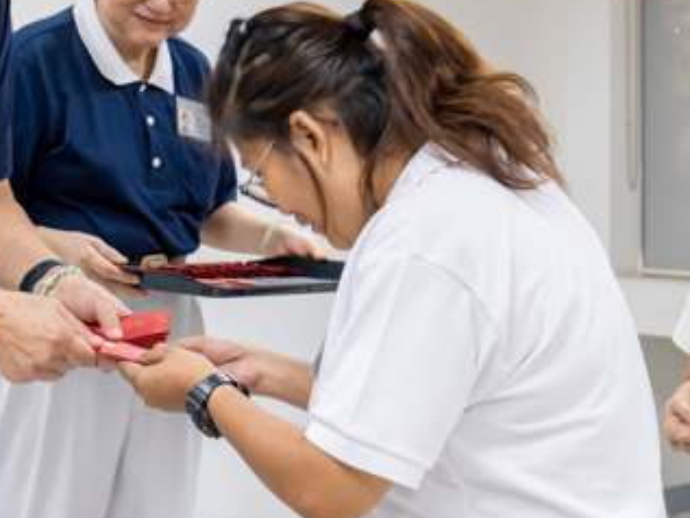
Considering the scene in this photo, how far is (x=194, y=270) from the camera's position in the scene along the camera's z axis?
8.27ft

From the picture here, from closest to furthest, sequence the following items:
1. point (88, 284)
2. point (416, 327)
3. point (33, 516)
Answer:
1. point (416, 327)
2. point (88, 284)
3. point (33, 516)

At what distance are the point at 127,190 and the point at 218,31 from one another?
246cm

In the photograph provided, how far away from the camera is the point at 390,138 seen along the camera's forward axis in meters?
1.60

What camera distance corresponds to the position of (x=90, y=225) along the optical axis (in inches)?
103

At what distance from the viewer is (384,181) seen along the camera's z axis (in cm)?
161

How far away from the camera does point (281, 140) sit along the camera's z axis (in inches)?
64.2

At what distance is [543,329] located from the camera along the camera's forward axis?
1523mm

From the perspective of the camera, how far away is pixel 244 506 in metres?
5.13

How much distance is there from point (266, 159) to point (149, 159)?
1049 mm

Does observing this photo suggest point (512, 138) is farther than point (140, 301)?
No

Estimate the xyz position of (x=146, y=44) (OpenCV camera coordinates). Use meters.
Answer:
(-0.35, -0.38, 2.67)

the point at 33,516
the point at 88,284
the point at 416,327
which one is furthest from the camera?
the point at 33,516

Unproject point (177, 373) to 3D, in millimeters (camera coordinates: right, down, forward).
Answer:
(-190, 130, 1722)

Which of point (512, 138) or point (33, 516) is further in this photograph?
point (33, 516)

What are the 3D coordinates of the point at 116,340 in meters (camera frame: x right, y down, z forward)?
(-0.30, 0.11, 1.99)

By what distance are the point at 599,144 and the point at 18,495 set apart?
12.8ft

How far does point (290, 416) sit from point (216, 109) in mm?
3539

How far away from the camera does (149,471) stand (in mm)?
2596

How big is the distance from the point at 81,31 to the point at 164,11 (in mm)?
151

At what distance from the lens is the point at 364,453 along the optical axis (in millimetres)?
1466

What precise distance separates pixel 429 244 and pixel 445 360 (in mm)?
111

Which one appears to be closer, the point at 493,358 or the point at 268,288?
the point at 493,358
